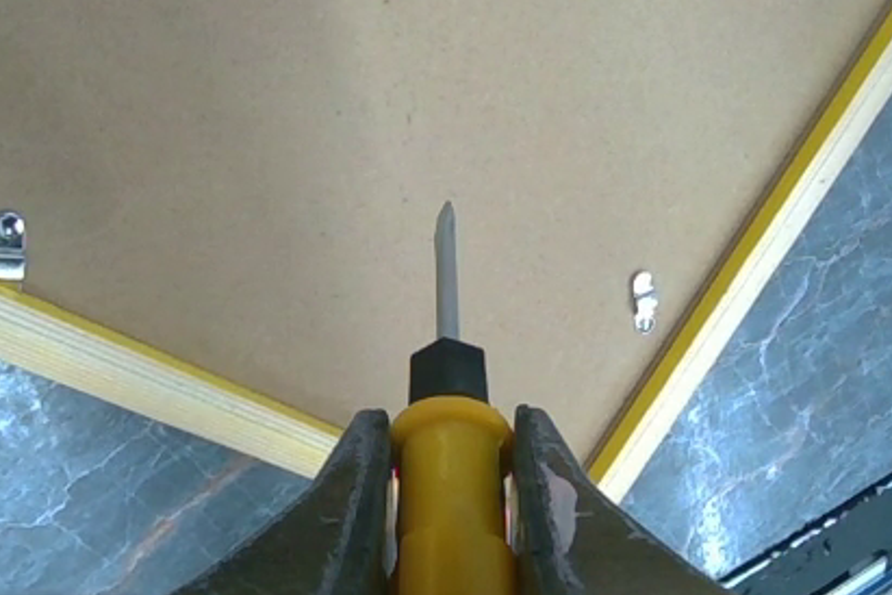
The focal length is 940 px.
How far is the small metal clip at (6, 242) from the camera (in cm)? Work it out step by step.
Physical span ≈ 1.7 cm
Opposite edges: (6, 211), (6, 281)
Apparent span = 281 − 211 = 70 px
Depth = focal length × physical span / apparent span = 940 × 1.7 / 70 = 22.8 cm
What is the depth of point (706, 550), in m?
0.40
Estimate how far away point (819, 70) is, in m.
0.32
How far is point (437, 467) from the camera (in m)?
0.12
